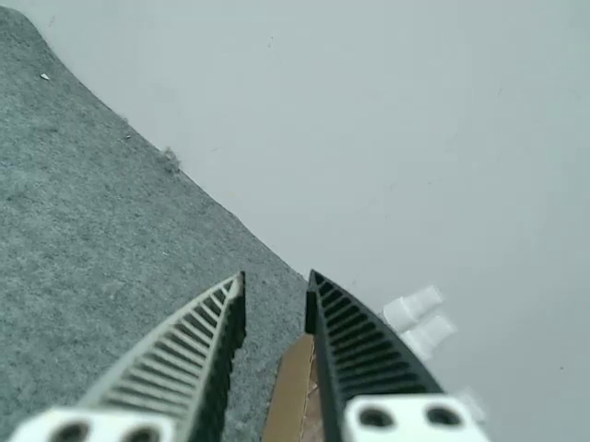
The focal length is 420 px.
Tell me the distance between the camera and the spot at 504,364.
A. 516 millimetres B. 1020 millimetres
Answer:
A.
Distance between the spot at 430,68 and the spot at 190,118 please
A. 510 millimetres B. 124 millimetres C. 252 millimetres D. 1032 millimetres
Answer:
C.
how much deeper in the frame is the spot at 284,186 than the spot at 430,68
A. 10 millimetres B. 37 millimetres C. 19 millimetres D. 71 millimetres
Answer:
D.
i need the depth for the spot at 319,83
A. 205 millimetres B. 427 millimetres
Answer:
B.
The spot at 401,250 is it farther from camera than the spot at 437,73?
A. No B. Yes
Answer:
B.
